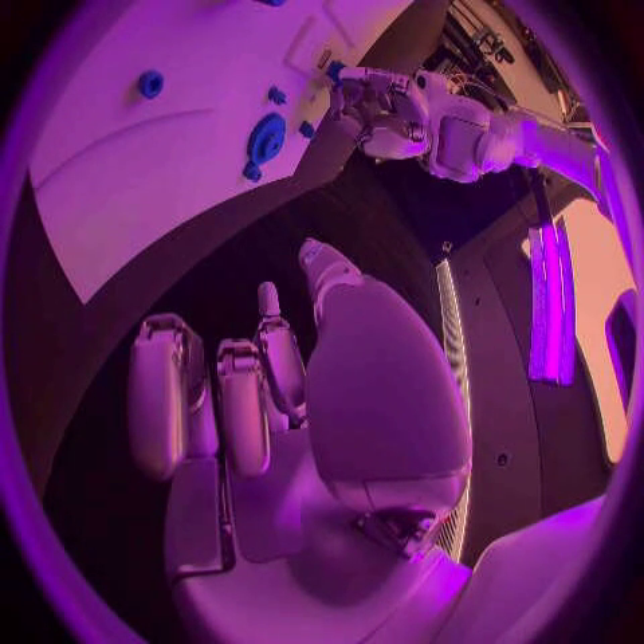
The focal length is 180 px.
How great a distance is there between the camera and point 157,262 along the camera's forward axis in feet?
0.55

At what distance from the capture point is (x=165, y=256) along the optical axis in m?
0.18

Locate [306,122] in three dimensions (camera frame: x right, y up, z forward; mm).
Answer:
(-18, 253, 220)

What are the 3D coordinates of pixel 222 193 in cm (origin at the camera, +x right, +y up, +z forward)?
(-12.7, 13.6, 19.7)

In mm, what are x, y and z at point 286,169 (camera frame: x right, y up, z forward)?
(-61, 238, 302)

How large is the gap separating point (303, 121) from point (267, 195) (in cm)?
14.9

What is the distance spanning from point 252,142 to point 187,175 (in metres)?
0.09

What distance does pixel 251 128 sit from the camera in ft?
0.50

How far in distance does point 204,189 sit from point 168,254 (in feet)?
0.28

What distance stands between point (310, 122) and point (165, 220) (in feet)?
0.84

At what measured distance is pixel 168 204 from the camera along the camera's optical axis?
0.13 meters

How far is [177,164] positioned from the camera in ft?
0.35

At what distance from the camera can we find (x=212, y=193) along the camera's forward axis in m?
0.18

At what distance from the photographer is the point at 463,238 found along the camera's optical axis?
2.19 metres

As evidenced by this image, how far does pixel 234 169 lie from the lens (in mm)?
183

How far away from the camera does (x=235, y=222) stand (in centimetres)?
29.7
